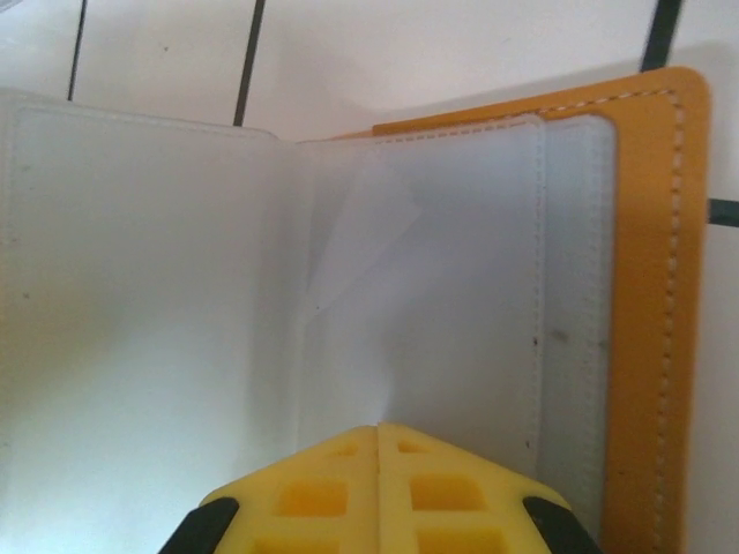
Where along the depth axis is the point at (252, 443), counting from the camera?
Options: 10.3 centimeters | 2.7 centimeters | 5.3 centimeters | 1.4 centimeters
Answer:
10.3 centimeters
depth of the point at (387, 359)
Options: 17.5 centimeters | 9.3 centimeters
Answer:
9.3 centimeters
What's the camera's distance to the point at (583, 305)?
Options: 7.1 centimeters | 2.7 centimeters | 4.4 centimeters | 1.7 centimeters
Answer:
7.1 centimeters
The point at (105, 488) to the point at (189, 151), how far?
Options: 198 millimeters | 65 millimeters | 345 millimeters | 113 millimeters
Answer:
65 millimeters
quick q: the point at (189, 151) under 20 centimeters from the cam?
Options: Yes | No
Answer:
Yes
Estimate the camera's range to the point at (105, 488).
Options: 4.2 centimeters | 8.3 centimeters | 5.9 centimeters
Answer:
8.3 centimeters
